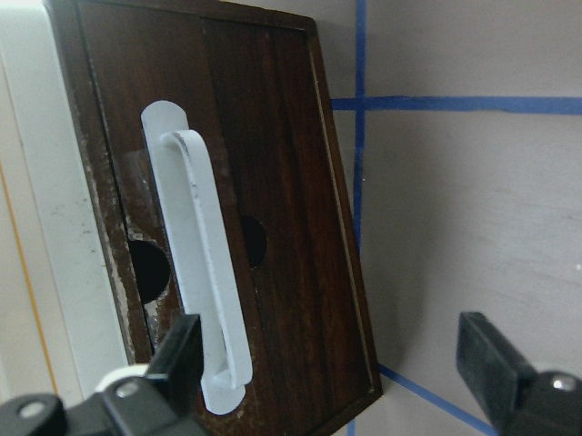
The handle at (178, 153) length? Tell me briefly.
About 206mm, I think.
